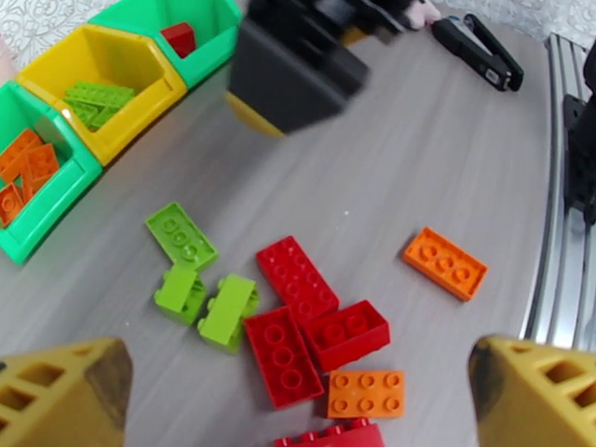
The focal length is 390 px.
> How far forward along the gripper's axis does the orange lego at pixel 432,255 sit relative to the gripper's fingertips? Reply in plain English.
The along-axis distance from the fingertips to the orange lego at pixel 432,255 works out to 16.4 cm.
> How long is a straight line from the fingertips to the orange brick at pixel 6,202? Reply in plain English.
Measured from the fingertips, the orange brick at pixel 6,202 is 35.4 cm away.
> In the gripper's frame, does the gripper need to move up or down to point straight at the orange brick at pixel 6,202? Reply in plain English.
To aim directly at the orange brick at pixel 6,202, the end effector must shift, in its own frame, down.
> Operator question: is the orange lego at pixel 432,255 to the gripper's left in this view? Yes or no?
no
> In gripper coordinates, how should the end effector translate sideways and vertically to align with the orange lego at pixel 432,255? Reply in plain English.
In the gripper's own frame, pointing the fingers straight at the orange lego at pixel 432,255 calls for a shift of 10.7 cm right and 9.8 cm down.
